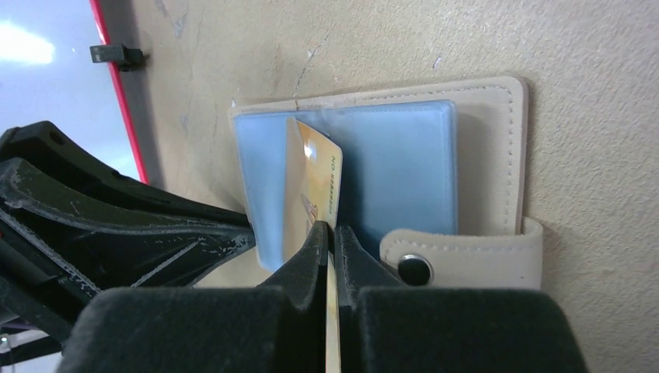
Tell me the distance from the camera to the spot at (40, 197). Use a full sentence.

The camera is separated from the spot at (40, 197) by 13.3 cm.

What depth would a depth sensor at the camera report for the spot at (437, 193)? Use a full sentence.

From where the picture was taken, the spot at (437, 193) is about 11.2 cm away.

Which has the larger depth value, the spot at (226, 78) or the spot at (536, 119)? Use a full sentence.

Of the pair the spot at (226, 78) and the spot at (536, 119), the one farther out is the spot at (226, 78).

